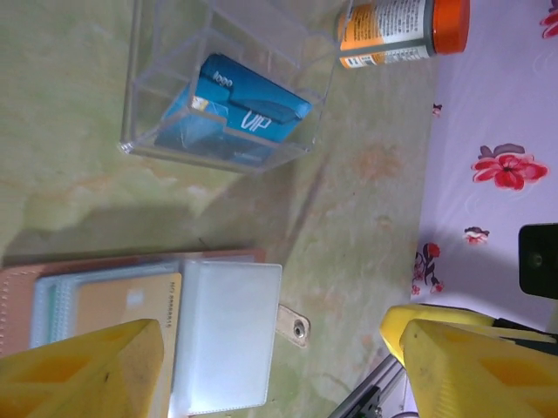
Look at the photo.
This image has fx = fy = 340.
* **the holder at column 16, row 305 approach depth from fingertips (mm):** 27
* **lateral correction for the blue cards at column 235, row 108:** left
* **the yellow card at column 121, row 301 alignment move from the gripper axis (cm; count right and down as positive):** [-7.6, 4.4]
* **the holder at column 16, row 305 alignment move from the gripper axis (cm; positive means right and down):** [-10.5, 2.6]
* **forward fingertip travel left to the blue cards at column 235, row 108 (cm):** 11.6
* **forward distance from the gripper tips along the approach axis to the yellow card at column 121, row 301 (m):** 0.049
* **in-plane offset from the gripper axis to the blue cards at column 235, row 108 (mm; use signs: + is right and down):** [-26, -30]
